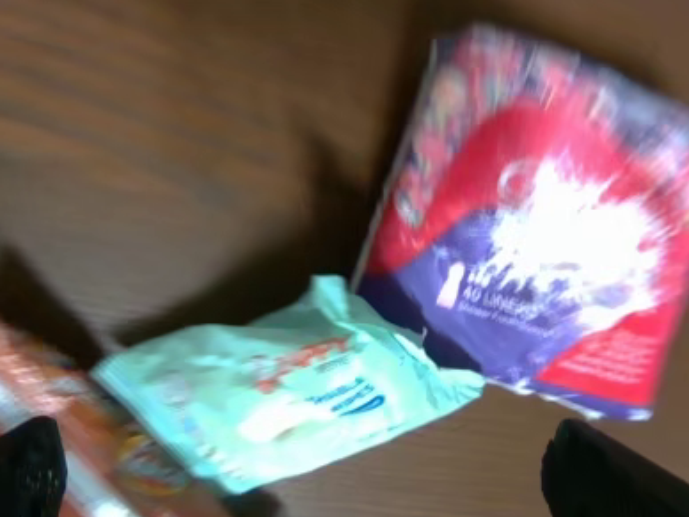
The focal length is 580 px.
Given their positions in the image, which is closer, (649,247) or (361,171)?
(649,247)

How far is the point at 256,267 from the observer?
0.246 metres

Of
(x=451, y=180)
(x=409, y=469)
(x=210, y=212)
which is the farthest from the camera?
(x=409, y=469)

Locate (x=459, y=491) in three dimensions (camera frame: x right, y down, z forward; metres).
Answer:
(0.056, 0.115, 0.293)

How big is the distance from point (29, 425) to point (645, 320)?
219 millimetres

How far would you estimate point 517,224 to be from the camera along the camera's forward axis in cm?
20.9

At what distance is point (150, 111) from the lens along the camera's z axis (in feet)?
0.733

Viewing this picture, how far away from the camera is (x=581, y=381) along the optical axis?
231mm

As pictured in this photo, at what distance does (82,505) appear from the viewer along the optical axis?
0.209 m

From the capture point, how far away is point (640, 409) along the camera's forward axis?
24.5 centimetres

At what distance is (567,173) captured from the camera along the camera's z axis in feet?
0.694

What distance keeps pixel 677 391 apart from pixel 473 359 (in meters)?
0.165

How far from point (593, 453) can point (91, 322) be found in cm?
20.2

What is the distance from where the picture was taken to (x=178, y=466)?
0.778 feet

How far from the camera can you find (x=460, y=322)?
214mm

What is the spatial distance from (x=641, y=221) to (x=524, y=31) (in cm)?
10.1

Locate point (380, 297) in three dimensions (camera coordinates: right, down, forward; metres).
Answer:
(0.013, 0.014, 0.213)

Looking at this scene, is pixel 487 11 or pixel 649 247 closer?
pixel 649 247

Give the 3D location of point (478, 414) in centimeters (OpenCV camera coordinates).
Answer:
(6.5, 7.6, 28.8)

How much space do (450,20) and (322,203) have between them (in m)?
0.097

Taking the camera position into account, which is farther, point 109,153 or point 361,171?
point 361,171

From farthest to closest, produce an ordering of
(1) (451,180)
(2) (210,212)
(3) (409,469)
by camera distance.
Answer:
(3) (409,469) > (2) (210,212) > (1) (451,180)
